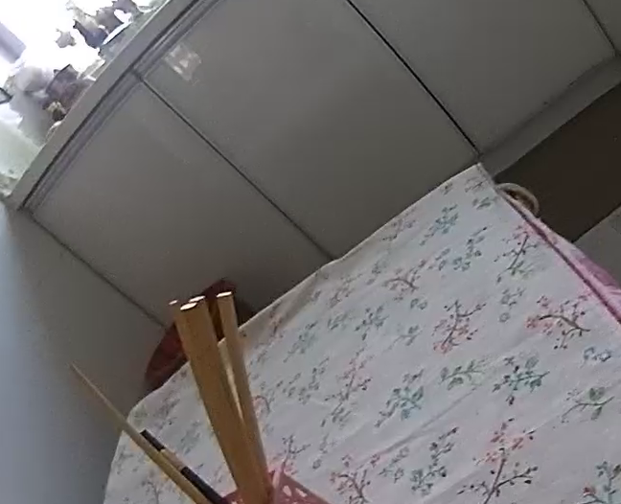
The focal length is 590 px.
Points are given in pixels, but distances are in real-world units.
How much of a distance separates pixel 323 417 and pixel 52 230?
97.0 centimetres

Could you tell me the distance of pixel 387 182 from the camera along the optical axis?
1.26 m

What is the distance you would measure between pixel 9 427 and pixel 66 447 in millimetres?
110

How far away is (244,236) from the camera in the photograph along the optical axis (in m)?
1.28

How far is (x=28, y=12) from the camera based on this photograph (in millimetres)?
1655

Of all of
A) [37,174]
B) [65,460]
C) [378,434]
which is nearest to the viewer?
[378,434]

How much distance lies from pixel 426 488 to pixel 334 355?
22.6cm

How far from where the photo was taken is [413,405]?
437 millimetres

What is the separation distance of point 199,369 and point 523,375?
0.709 ft

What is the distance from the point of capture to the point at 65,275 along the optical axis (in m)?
1.21

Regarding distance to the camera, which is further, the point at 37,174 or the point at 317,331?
the point at 37,174

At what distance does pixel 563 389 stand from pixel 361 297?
11.96 inches

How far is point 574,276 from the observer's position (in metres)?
0.40

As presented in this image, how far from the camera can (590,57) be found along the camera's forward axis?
45.41 inches

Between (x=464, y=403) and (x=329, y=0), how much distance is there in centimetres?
93.1

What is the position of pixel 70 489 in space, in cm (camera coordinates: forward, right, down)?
(80.8, -38.5, 34.1)

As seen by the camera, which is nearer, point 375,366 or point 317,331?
point 375,366

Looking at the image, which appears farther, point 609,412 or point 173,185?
point 173,185

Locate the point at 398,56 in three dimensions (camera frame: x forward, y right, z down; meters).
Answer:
(1.145, 0.162, -0.401)

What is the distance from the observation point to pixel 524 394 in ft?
1.17

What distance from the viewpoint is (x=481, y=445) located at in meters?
0.35

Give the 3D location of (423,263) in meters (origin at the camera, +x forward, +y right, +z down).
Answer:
(0.573, 0.110, 0.011)

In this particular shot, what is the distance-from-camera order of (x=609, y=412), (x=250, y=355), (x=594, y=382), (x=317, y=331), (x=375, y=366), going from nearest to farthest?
(x=609, y=412) < (x=594, y=382) < (x=375, y=366) < (x=317, y=331) < (x=250, y=355)
